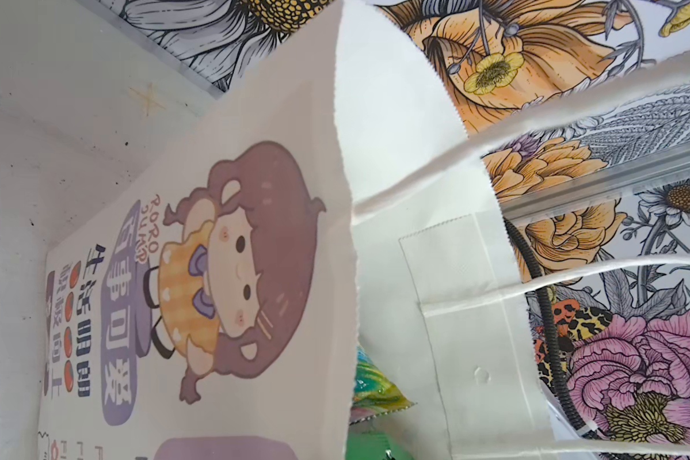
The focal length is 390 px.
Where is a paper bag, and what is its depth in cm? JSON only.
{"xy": [200, 287], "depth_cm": 12.7}
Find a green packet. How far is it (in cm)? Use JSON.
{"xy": [384, 402], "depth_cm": 20.3}
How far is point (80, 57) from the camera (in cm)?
32.7
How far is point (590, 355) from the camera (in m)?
0.650
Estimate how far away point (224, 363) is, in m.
0.115
